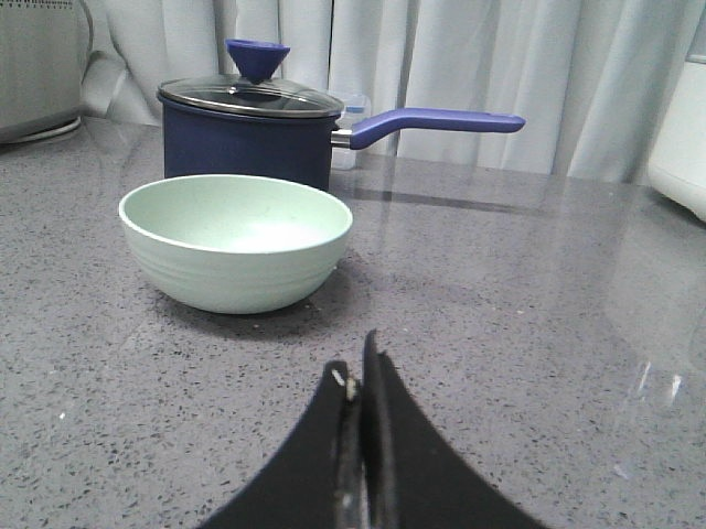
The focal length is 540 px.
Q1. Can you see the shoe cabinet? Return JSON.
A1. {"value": false}

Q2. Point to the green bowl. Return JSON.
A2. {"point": [236, 240]}

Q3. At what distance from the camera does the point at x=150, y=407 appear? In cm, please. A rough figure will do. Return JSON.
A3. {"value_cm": 24}

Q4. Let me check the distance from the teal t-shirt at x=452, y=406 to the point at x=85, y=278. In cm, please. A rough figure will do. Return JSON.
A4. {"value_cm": null}

